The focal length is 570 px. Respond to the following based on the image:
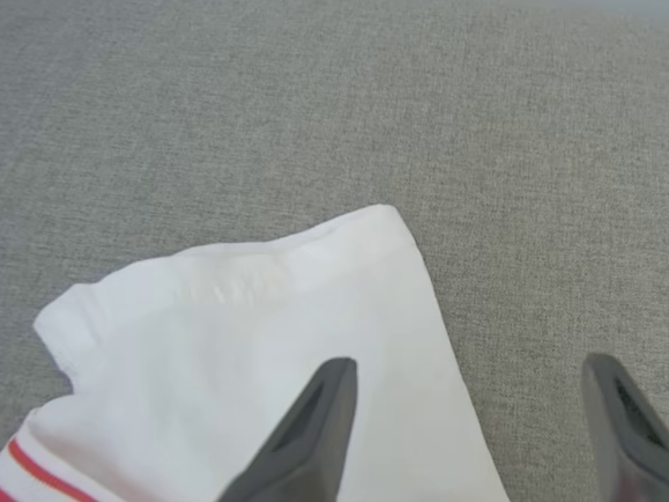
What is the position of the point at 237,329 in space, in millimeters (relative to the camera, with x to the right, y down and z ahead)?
(-30, 25, 191)

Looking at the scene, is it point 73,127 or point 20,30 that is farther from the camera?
point 20,30

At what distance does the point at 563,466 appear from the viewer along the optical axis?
0.157 meters

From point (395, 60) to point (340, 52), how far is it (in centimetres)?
2.3

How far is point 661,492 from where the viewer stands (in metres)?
0.065

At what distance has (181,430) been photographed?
0.563 ft

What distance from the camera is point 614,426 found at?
0.078 meters

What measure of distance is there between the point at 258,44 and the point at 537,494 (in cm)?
21.2

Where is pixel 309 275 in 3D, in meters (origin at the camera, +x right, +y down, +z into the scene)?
(-0.008, 0.008, 0.200)

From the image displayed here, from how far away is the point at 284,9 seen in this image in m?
0.281

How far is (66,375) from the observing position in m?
0.202

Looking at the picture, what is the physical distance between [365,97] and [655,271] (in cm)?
13.1

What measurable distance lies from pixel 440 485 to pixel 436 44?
0.597 feet

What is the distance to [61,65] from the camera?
27.8cm

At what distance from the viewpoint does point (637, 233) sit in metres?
0.191

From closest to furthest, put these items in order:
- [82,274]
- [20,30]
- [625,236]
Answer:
1. [625,236]
2. [82,274]
3. [20,30]

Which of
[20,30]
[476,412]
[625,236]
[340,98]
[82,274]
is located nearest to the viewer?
[476,412]

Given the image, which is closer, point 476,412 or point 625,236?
point 476,412

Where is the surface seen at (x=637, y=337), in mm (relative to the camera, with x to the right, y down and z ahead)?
(100, 27, 172)

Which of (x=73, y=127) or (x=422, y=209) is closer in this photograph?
(x=422, y=209)

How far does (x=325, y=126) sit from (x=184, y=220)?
0.063 meters

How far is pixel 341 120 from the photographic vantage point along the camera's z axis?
238mm

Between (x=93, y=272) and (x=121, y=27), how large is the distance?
12.0 centimetres
